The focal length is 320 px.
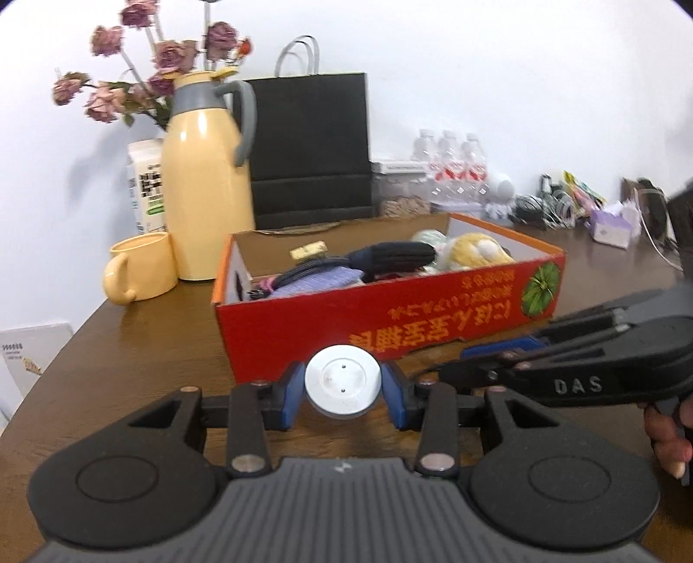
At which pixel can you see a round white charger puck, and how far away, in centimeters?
(343, 381), 15.4 centimeters

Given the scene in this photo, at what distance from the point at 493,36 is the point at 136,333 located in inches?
40.04

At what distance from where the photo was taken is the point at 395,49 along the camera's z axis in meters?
0.593

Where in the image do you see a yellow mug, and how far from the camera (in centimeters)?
[140, 266], 37.7 centimeters

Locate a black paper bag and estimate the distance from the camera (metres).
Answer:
[309,149], 0.554 metres

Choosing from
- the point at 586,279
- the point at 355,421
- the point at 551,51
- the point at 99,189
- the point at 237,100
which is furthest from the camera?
the point at 551,51

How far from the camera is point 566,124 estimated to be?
2.419 feet

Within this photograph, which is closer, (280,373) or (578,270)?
(280,373)

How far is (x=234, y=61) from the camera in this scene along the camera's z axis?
0.374m

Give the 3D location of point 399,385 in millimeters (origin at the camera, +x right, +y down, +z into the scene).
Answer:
(20, 35, 115)

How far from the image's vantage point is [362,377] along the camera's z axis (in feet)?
0.508

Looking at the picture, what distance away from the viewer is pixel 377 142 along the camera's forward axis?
677 millimetres

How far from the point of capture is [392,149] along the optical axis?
2.259 feet

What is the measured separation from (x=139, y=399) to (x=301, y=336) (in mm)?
146

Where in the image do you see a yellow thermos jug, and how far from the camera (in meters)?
(208, 190), 0.406 meters

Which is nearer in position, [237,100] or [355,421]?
[355,421]

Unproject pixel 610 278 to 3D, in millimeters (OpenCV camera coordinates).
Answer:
(434, -18, 394)

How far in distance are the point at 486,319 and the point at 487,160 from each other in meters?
0.647

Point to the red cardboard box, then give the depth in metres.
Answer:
(390,320), 0.234 metres

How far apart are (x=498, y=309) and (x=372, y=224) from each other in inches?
9.13

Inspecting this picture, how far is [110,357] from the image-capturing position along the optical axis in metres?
0.263

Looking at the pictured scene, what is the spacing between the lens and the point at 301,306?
21.0cm
